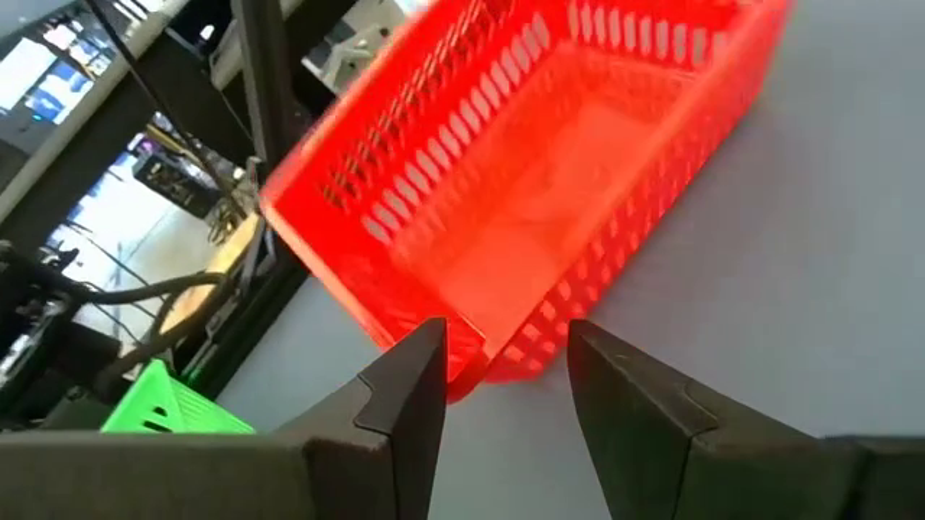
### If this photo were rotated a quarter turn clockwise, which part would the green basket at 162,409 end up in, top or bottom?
top

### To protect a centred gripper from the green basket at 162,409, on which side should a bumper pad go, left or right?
left

